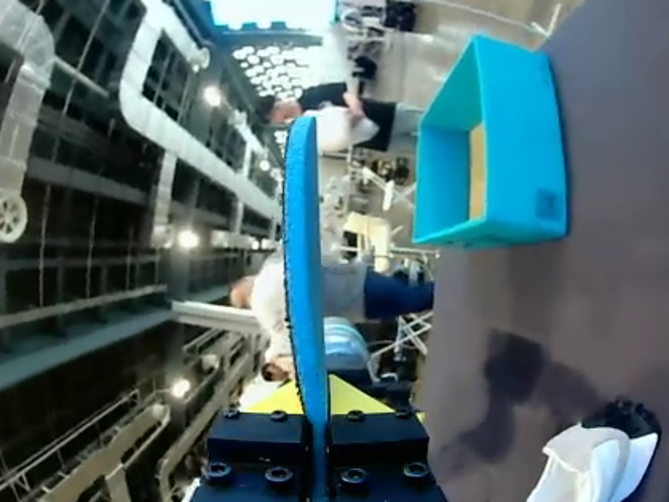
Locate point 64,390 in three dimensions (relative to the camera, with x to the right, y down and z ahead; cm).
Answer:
(-355.3, 185.9, 309.9)

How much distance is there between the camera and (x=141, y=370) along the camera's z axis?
477.6 centimetres

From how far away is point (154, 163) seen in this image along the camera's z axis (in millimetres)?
4820

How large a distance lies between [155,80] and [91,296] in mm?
3455

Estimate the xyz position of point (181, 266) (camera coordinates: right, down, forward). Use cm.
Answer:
(-280.4, 27.5, 571.9)

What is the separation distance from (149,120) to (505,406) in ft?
16.892

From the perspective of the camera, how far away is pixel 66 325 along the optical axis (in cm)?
342.2

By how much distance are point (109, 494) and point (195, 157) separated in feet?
19.396

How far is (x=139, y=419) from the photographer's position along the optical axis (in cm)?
422.9

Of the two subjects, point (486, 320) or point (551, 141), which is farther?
point (486, 320)

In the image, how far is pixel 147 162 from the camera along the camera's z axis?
4.744 metres

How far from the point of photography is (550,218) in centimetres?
38.9

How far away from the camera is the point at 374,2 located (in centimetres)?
474.9

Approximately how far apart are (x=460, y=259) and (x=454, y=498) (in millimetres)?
573

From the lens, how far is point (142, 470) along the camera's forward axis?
4287mm

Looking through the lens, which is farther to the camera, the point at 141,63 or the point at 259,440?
the point at 141,63

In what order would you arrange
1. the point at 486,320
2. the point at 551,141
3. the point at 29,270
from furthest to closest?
1. the point at 29,270
2. the point at 486,320
3. the point at 551,141

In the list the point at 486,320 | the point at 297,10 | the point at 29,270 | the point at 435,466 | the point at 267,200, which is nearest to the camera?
the point at 486,320

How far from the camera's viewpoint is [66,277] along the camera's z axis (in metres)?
3.417

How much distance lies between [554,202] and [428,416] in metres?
0.709

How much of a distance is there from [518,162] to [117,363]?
561.0 cm

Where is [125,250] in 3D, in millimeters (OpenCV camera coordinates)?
(-3300, -19, 4592)
